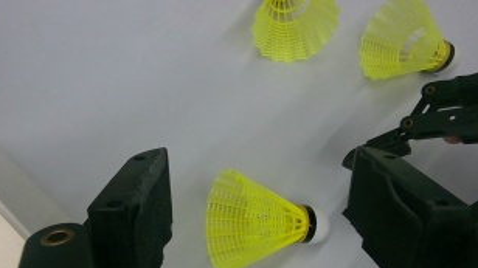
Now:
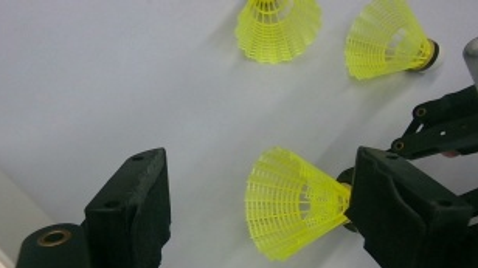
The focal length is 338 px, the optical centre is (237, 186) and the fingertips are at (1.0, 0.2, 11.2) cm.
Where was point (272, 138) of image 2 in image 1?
[282, 138]
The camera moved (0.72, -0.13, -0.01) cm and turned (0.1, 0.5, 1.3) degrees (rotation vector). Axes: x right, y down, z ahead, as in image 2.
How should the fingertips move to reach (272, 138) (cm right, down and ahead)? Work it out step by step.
In image 1: (282, 138)
Lens distortion: small
Corrected for the turn = (282, 138) rotated by (-0.1, -0.5, -1.3) degrees = (278, 138)
Parallax in x = 278 - 272 = 6 px, too small to triangulate
Depth ≈ 26.6 cm
Right of the camera = (x - centre x) * depth / focal length = (272 - 237) * 26.6 / 338 = 2.8 cm
Down from the camera = (y - centre y) * depth / focal length = (138 - 186) * 26.6 / 338 = -3.8 cm
From the fingertips = (right, down, depth) - fingertips = (2.8, -3.8, 26.6) - (1.0, 0.2, 11.2) = (1.8, -4.0, 15.4) cm
Would the fingertips close on that exact spot? no
